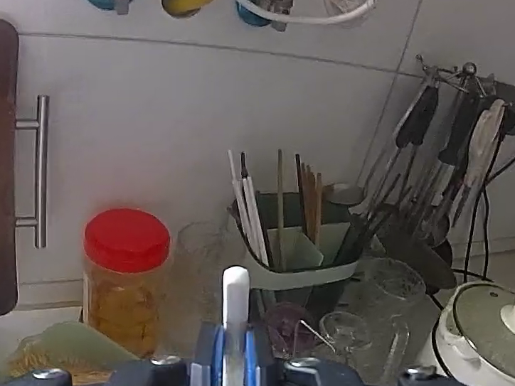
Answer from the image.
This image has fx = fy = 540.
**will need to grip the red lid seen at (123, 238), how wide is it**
0.089 m

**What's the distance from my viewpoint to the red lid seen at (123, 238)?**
0.541 m

